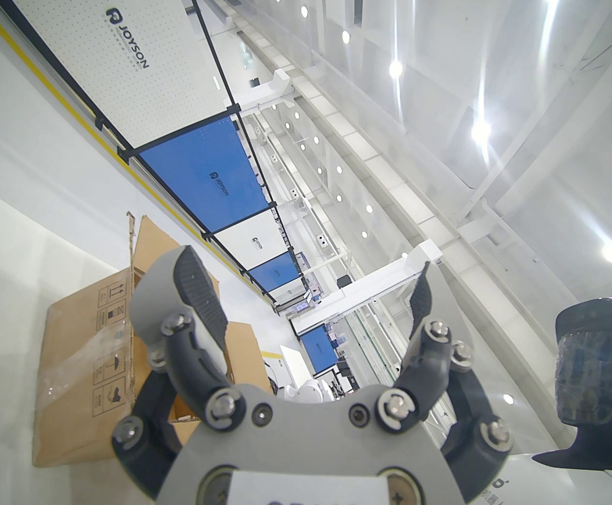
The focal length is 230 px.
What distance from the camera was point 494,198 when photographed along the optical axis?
5.750 m

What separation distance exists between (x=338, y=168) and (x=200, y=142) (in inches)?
349.99

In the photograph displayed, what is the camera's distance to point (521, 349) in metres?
6.032

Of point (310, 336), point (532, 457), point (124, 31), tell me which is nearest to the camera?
point (532, 457)

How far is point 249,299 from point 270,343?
3.036 ft

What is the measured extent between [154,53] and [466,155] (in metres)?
6.717

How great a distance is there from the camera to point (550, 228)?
4.710 metres

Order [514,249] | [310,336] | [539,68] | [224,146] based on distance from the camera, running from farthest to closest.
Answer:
[310,336], [514,249], [539,68], [224,146]

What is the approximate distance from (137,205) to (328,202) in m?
9.247

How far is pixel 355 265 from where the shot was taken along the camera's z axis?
9813 millimetres

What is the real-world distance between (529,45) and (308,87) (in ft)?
27.189

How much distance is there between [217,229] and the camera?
136.83 inches

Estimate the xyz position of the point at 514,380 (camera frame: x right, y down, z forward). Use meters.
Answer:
(6.678, 4.139, 6.754)

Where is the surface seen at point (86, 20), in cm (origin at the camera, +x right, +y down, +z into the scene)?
(-145.6, -152.4, 132.2)

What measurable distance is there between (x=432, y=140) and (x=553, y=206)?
340.1 cm

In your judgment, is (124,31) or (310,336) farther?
(310,336)

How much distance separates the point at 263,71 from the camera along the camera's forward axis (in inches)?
392.47

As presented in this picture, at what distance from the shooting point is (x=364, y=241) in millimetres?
10147

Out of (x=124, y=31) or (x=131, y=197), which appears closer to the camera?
(x=124, y=31)

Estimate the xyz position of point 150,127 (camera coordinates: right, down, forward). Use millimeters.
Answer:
(-1430, -1149, 2057)

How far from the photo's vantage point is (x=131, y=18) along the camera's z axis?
1420mm

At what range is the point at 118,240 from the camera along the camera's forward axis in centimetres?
159.3

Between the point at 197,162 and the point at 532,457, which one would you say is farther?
the point at 197,162
